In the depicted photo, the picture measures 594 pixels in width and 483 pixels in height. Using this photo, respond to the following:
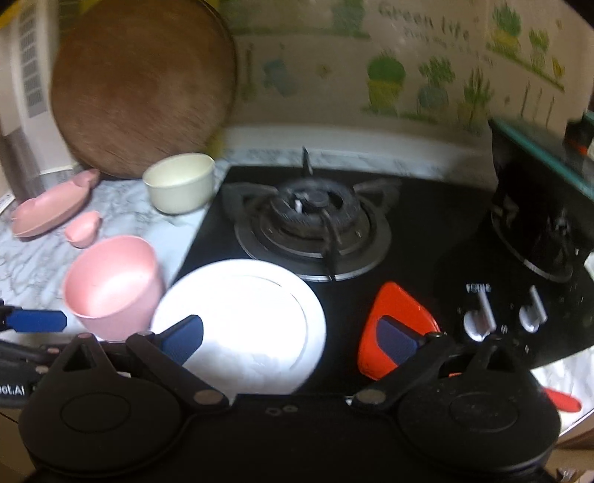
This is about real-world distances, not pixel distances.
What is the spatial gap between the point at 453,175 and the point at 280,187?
0.424 m

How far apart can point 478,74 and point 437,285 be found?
0.490 metres

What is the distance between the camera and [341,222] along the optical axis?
0.309 metres

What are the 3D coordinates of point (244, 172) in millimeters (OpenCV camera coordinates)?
(-83, -142, 475)

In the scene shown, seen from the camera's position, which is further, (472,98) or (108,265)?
(472,98)

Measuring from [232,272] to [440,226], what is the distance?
304 mm

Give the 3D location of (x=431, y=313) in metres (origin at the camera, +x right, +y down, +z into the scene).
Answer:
(0.147, 0.063, 0.258)

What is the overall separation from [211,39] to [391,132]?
39.8 centimetres

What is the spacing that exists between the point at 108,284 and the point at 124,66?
1.148ft

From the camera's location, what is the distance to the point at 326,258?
29.6cm

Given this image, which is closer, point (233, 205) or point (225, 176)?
point (233, 205)

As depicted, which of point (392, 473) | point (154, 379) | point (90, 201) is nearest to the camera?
point (392, 473)

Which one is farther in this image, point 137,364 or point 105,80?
point 105,80

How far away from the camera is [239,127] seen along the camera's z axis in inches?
20.91

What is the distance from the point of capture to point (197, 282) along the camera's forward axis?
0.265 metres

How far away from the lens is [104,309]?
0.253 metres

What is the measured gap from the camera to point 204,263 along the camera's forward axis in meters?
0.308

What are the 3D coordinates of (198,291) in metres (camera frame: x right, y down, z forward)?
(-0.091, 0.038, 0.260)

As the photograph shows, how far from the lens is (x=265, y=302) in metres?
0.257

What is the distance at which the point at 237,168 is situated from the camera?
0.488 m

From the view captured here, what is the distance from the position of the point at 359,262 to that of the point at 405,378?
0.248 meters

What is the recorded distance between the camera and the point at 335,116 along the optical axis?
0.511 meters

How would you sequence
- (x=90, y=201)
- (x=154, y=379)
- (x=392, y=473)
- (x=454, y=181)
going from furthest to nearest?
(x=454, y=181) → (x=90, y=201) → (x=154, y=379) → (x=392, y=473)
